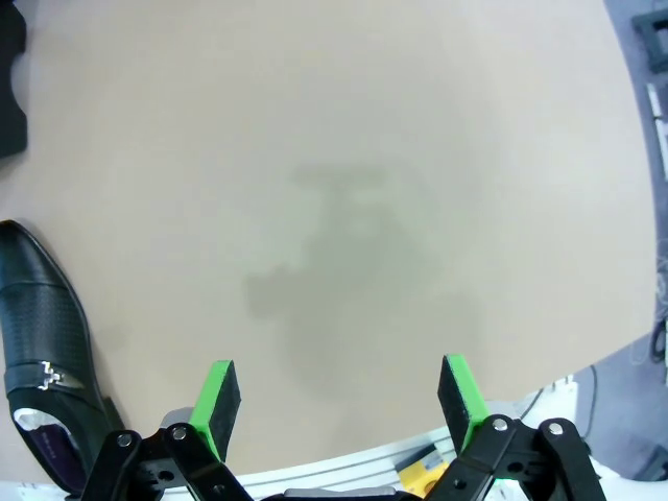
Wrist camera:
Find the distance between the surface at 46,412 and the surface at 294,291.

249 mm

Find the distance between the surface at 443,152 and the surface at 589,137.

204 mm

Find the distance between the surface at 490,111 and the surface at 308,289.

253 mm

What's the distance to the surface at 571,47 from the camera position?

347 mm

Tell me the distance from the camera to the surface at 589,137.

362 mm

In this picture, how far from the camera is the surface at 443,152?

340 mm

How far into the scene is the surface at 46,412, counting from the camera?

227 mm

